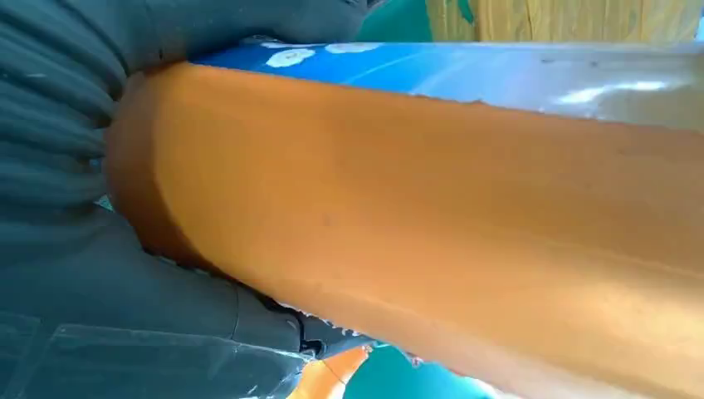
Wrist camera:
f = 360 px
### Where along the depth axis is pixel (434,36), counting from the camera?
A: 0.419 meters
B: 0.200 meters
B: 0.200 meters

